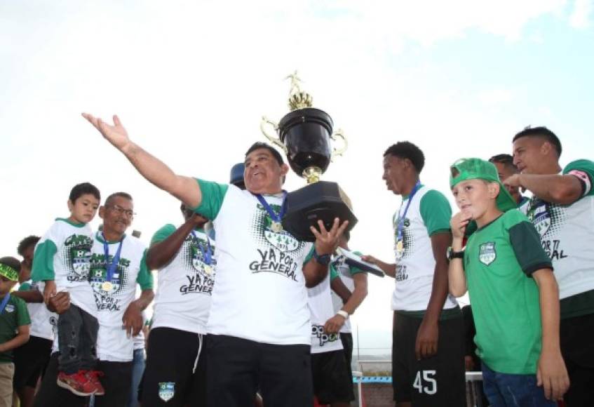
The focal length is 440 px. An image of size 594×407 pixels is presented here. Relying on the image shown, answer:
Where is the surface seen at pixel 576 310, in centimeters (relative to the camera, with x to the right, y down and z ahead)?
(180, 69, 284)

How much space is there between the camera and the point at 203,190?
2666 mm

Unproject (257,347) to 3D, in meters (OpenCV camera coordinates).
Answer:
(-0.22, 0.80, 2.45)

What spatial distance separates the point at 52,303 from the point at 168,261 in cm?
114

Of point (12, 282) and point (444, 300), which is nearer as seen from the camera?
point (444, 300)

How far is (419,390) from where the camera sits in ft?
9.78

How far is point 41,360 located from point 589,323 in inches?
276

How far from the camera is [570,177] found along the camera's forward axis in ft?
9.33

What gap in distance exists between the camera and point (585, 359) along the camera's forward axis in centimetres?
277

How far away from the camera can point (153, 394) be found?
11.0ft

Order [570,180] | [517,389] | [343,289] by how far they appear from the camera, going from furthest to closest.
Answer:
[343,289] > [570,180] > [517,389]

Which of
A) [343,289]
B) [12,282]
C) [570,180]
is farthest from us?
[12,282]

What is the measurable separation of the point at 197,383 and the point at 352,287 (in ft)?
7.78

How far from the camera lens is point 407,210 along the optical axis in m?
3.55

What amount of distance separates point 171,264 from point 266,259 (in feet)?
5.42

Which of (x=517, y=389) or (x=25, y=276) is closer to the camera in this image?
(x=517, y=389)

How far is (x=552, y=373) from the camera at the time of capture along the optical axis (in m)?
2.20

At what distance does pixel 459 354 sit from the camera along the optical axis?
3.03m

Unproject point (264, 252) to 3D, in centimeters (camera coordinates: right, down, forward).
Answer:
(-20, 30, 266)

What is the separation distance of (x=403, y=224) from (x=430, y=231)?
0.33 metres

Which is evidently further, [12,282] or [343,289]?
[12,282]

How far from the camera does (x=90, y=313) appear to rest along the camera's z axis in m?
4.10

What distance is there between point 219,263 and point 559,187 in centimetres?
221
